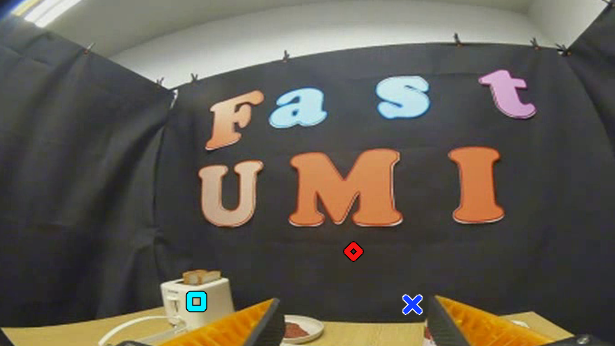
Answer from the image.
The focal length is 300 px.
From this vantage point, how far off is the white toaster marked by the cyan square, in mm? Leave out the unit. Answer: 612
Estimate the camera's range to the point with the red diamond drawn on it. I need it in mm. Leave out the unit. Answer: 767
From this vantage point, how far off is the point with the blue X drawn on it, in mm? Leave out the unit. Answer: 675
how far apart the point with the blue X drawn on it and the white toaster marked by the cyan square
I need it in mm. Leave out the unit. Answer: 550
